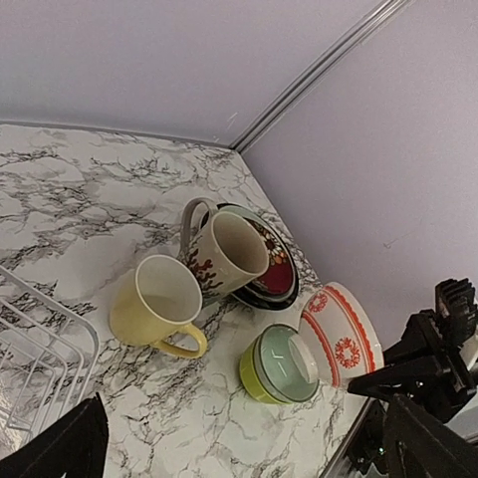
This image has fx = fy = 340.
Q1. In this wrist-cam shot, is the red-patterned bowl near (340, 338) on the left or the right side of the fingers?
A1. Right, judging by the image.

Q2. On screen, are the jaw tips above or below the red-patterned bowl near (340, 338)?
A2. In the camera image, the jaw tips are below the red-patterned bowl near (340, 338).

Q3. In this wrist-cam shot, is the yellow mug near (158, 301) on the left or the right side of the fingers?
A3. Left, judging by the image.

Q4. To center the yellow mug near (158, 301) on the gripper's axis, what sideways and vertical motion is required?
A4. The alignment correction needed for the yellow mug near (158, 301) in the tool frame is 101 mm to the left and 138 mm down.

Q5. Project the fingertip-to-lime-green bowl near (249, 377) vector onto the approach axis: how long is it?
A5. About 259 mm.

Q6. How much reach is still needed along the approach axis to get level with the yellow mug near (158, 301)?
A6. Roughly 267 mm ahead of the tips.

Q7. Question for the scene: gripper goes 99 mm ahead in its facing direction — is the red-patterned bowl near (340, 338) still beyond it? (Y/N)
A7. Y

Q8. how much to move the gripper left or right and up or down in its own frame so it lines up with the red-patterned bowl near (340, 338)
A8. Move the gripper 80 mm to the right and 91 mm down.

